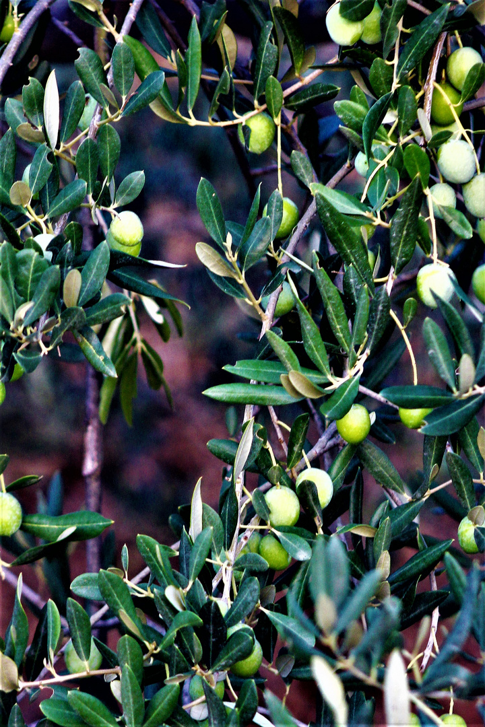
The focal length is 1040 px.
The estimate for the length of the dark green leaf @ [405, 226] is 6 cm.
